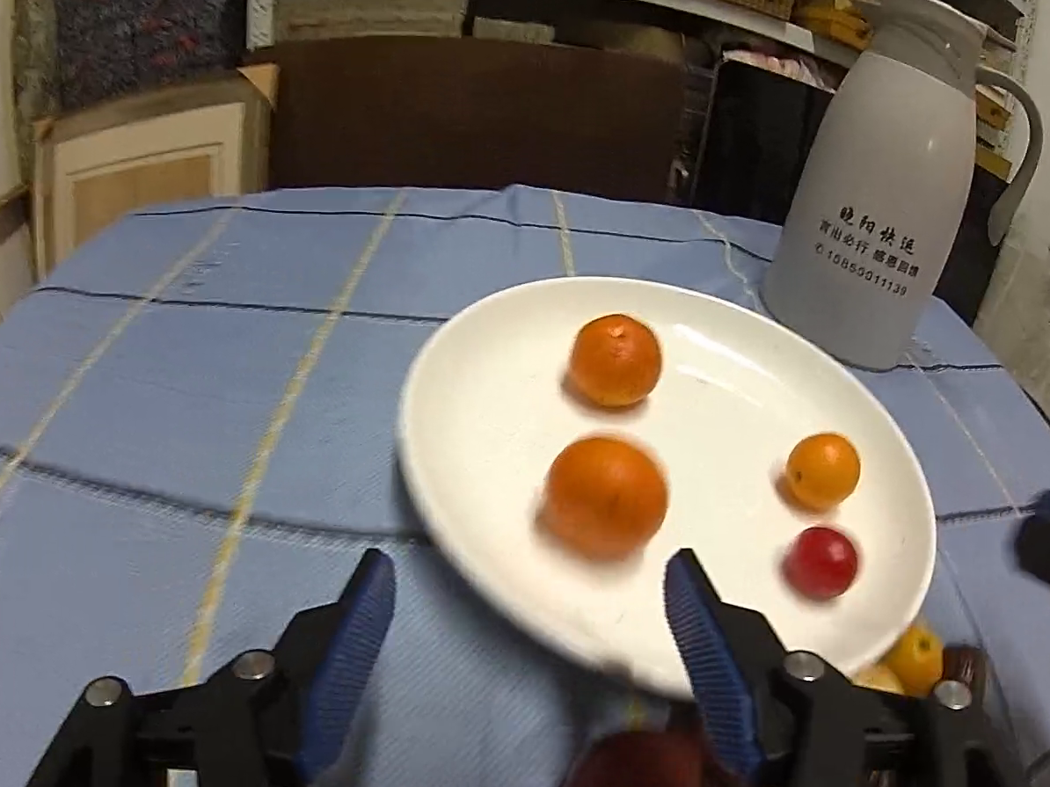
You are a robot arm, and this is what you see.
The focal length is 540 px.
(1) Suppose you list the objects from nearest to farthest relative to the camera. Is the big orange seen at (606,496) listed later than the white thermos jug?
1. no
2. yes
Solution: 1
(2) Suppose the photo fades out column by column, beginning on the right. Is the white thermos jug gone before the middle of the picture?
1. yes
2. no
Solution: 1
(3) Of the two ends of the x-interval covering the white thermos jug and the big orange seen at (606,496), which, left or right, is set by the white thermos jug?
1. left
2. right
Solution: 2
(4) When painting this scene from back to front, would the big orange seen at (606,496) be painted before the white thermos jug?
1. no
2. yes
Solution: 1
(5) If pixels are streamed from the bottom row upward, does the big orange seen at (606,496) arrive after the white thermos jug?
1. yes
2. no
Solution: 2
